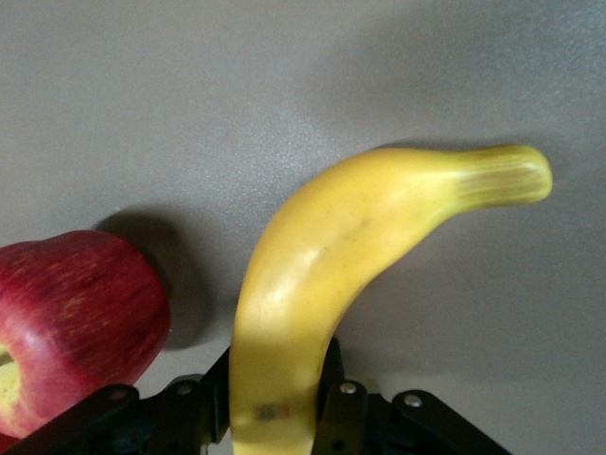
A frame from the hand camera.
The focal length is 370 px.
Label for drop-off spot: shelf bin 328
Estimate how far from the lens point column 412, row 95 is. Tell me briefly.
Somewhere near 12 centimeters.
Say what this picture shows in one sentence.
A yellow banana stands out against a plain grey surface, with a red apple to its left and black gripper parts along the bottom edge.
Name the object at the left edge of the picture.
A red apple
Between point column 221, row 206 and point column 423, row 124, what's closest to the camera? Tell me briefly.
Looks like point column 423, row 124.
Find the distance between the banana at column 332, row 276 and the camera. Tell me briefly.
Roughly 11 centimeters.
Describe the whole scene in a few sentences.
Two pieces of fruit, a curved yellow banana and a shiny red apple, are seen against a smooth grey surface. The black jaws of a gripper reach in from the bottom edge around the lower end of the banana. Soft shadows fall on the surface beside the fruit.
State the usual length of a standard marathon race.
A standard marathon is about 42.2 kilometres long.
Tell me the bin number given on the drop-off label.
Bin 328
